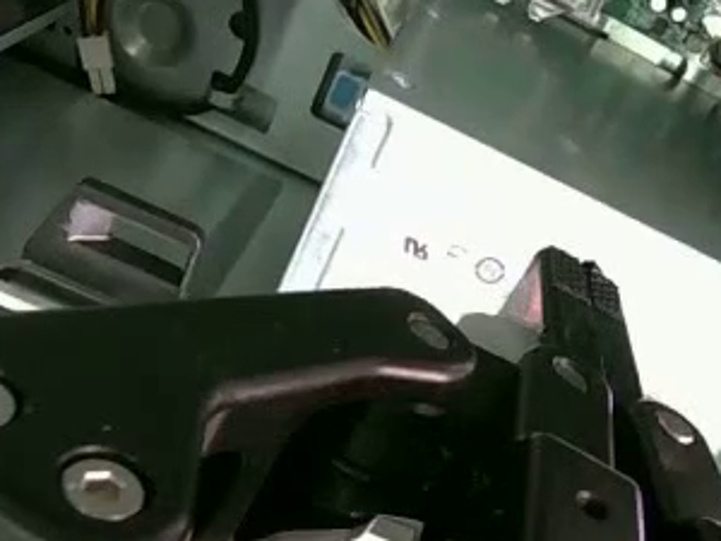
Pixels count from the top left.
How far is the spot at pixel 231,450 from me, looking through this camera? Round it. around 10 cm
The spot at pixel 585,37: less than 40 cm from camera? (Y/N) Y
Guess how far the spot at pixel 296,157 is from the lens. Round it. around 37 cm
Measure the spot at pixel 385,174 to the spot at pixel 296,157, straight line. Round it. around 17 cm
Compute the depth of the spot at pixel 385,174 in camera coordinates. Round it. around 21 cm
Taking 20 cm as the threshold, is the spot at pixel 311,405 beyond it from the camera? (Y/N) N
